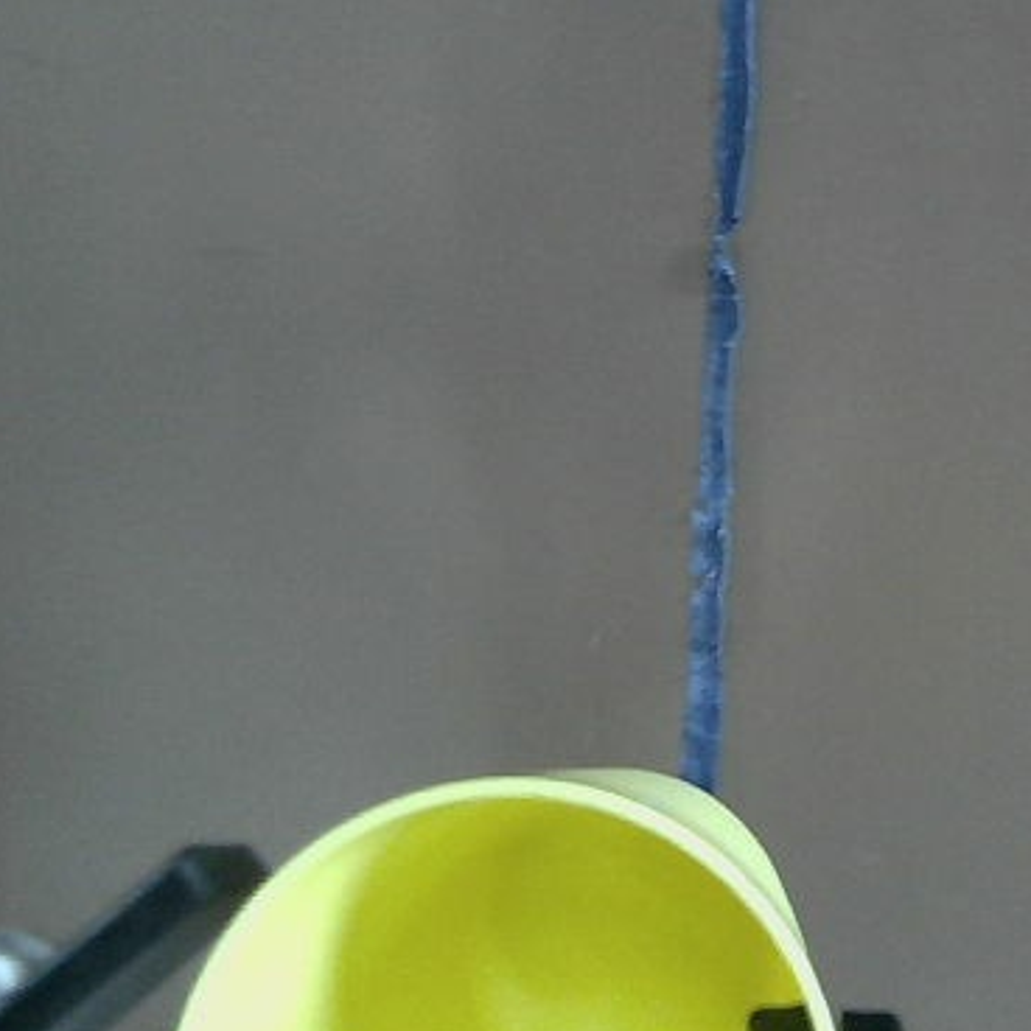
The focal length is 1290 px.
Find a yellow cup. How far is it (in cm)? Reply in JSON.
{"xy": [584, 920], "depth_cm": 20.0}
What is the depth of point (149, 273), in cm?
35.5
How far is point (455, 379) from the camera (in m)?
0.33
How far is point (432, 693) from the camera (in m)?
0.34
